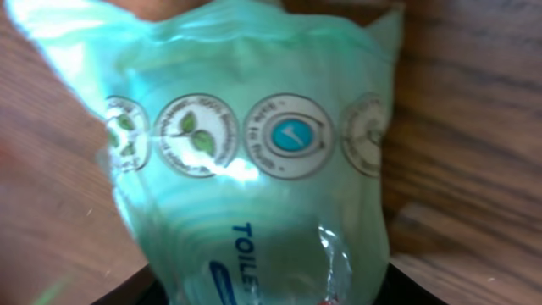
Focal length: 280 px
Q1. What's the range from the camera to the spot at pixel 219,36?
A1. 6.7 cm.

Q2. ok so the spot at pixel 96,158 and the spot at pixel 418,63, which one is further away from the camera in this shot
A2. The spot at pixel 96,158.

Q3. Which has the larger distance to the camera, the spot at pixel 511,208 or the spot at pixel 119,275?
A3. The spot at pixel 119,275.

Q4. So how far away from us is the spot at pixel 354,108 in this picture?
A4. 6.2 cm.

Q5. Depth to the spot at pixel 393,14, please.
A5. 6.4 cm.

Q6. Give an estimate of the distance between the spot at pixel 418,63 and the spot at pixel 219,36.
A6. 4.9 cm.

